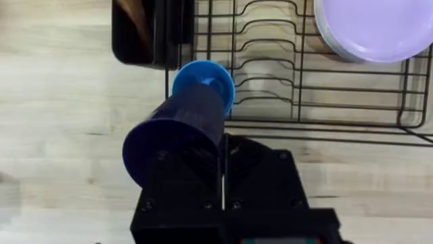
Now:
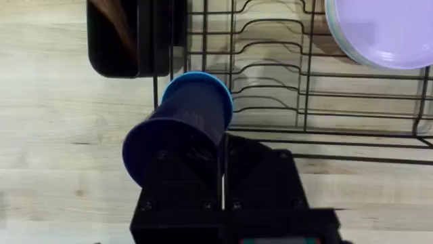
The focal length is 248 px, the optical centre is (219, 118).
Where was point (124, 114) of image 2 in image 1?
[134, 106]
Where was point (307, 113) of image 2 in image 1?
[301, 105]
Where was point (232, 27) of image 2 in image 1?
[233, 28]
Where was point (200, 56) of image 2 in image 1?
[205, 54]
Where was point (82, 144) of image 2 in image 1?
[96, 134]
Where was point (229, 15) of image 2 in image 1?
[230, 18]
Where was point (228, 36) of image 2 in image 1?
[230, 36]
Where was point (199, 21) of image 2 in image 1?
[204, 23]
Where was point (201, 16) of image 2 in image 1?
[207, 18]
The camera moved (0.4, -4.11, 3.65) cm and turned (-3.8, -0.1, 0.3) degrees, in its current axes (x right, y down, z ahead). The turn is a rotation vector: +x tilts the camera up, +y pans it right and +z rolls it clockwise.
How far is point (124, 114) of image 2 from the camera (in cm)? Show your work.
Same point in image 1: (134, 106)
Lens distortion: small
With the camera's turn undone = (134, 106) rotated by (3.8, 0.1, -0.3) degrees = (134, 90)
Disparity in y = 90 − 114 = -24 px
Pixels from centre = 90 − 118 = -28 px
Depth = (focal length × move down − pixels from centre × move ahead) / disparity = (248 × (-4.11) − (-28) × 3.65) / (-24) = (-1019.28 − (-102.2)) / (-24) = -917.08 / (-24) = 38.2 cm
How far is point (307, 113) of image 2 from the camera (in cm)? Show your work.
Same point in image 1: (301, 105)
Lens distortion: small
With the camera's turn undone = (301, 105) rotated by (3.8, 0.1, -0.3) degrees = (302, 88)
Disparity in y = 88 − 113 = -25 px
Pixels from centre = 88 − 118 = -30 px
Depth = (focal length × move down − pixels from centre × move ahead) / disparity = (248 × (-4.11) − (-30) × 3.65) / (-25) = (-1019.28 − (-109.5)) / (-25) = -909.78 / (-25) = 36.4 cm
